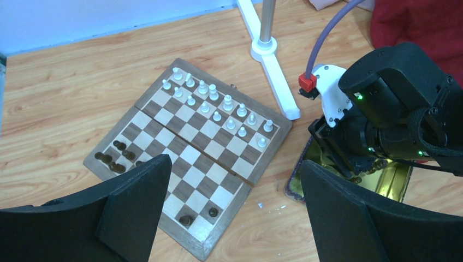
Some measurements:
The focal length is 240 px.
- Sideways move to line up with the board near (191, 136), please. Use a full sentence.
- The left/right gap between the gripper fingers and the board near (191, 136) measures 0.086 m to the left.
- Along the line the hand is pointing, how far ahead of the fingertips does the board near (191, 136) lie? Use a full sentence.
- The forward distance from the fingertips along the gripper's axis to the board near (191, 136) is 0.201 m.
